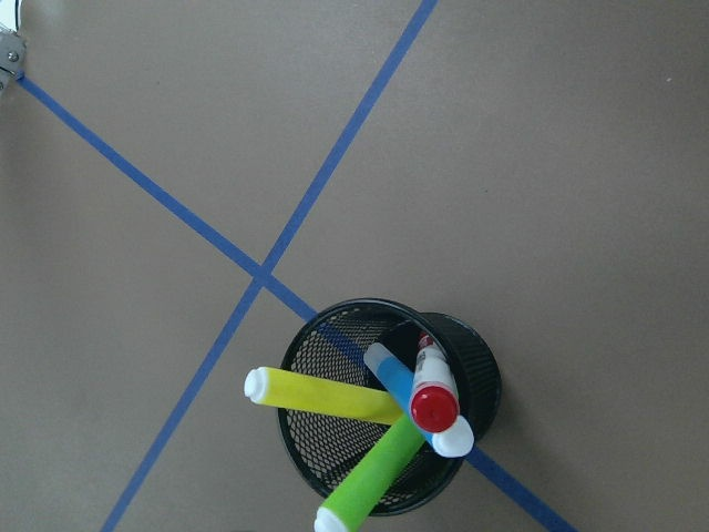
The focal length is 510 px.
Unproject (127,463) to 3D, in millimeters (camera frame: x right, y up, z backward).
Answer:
(-174, -154, -392)

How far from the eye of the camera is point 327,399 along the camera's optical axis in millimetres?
232

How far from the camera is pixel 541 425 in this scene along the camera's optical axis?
276 millimetres

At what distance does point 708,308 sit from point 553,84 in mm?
145

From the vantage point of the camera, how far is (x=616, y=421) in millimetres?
261

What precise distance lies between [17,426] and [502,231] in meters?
0.445

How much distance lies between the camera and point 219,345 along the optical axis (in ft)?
1.214

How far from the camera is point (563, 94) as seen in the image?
0.954 ft

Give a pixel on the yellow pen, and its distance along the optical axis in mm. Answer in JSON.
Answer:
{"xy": [320, 395], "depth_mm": 230}

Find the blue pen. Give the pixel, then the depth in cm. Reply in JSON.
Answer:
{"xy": [388, 375], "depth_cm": 25.4}

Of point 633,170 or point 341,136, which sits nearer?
point 633,170

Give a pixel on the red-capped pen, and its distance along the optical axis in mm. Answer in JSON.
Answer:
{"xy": [435, 402], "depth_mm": 159}

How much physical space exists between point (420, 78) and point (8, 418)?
456 mm

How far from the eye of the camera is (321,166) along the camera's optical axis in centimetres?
35.1

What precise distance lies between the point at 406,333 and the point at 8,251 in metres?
0.406

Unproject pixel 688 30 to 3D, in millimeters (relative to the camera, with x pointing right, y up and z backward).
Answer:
(176, 123, -268)

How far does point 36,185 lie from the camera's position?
1.569 ft

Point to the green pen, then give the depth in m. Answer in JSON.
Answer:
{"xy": [374, 479], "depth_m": 0.200}

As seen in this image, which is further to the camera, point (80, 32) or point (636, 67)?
point (80, 32)

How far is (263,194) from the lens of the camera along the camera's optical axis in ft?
1.212

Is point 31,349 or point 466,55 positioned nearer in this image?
point 466,55
